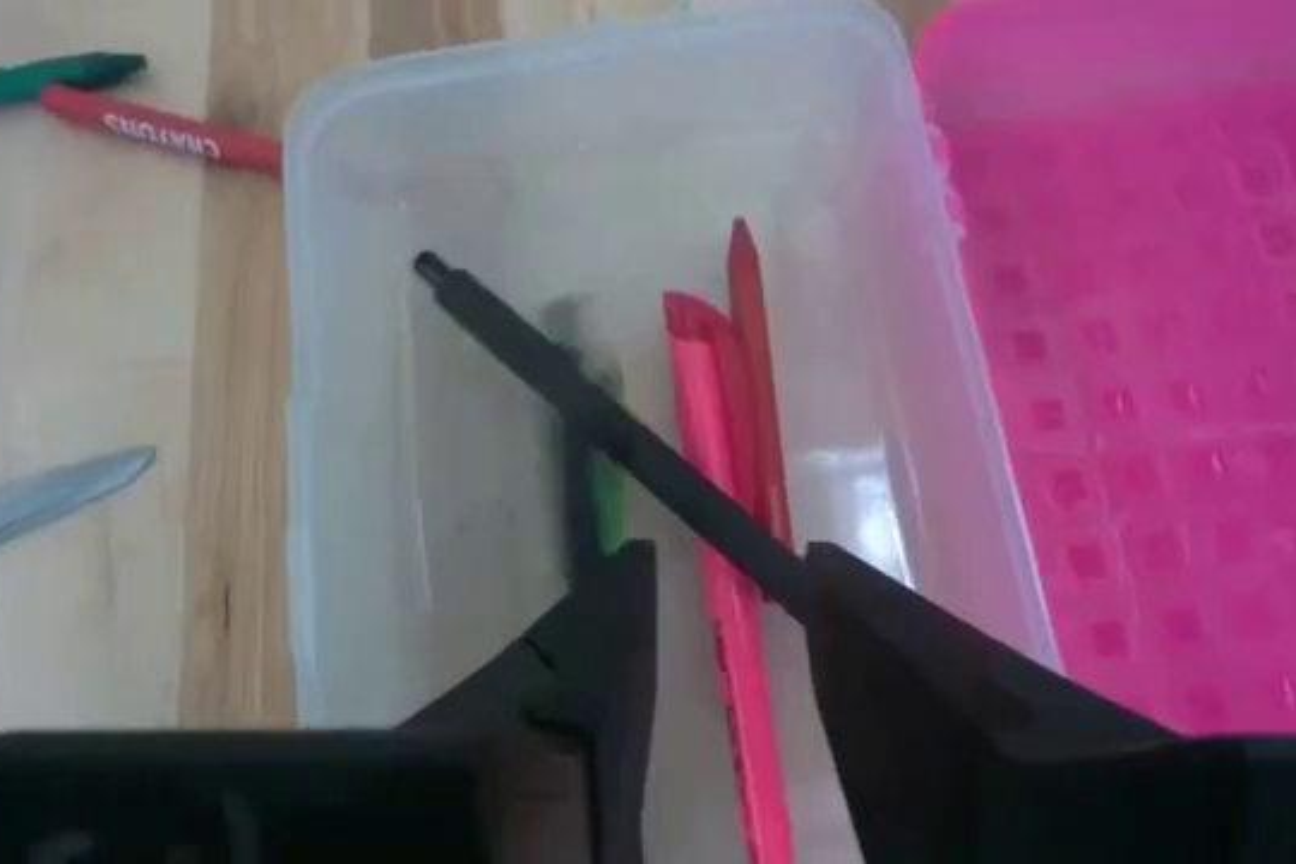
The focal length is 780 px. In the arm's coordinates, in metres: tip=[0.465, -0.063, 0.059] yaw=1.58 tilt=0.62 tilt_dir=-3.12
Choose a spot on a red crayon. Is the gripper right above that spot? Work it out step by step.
Red crayon: pixel (154, 135)
Spot straight below the gripper: (710, 596)
Offset right in the picture ≈ -0.141 m
Offset up in the picture ≈ 0.115 m
Picture right, in the arm's axes = (cos(yaw), sin(yaw)) = (cos(1.58), sin(1.58)) = (-0.009, 1.000)
Picture up, in the arm's axes = (-sin(yaw), cos(yaw)) = (-1.000, -0.009)
Move = offset right × picture right + offset up × picture up = -0.141 × (-0.009, 1.000) + 0.115 × (-1.000, -0.009) = (-0.114, -0.142) m
New position = tip + move = (0.465, -0.063) + (-0.114, -0.142) = (0.351, -0.205) m
Length of the move = √((-0.114)² + (-0.142)²) = 0.182 m
Lined up (within 0.02 m)? 0.182 ≥ 0.02, so no
